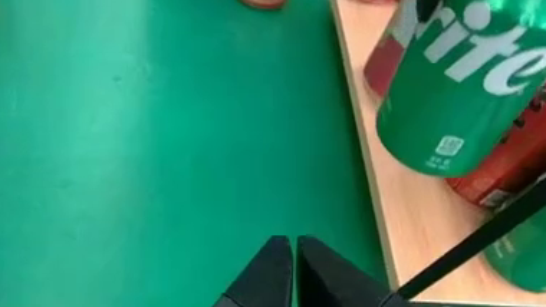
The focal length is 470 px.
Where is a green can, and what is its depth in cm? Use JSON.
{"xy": [516, 9], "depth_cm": 17.7}
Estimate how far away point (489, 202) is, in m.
0.345
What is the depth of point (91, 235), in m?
0.318
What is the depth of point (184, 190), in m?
0.357
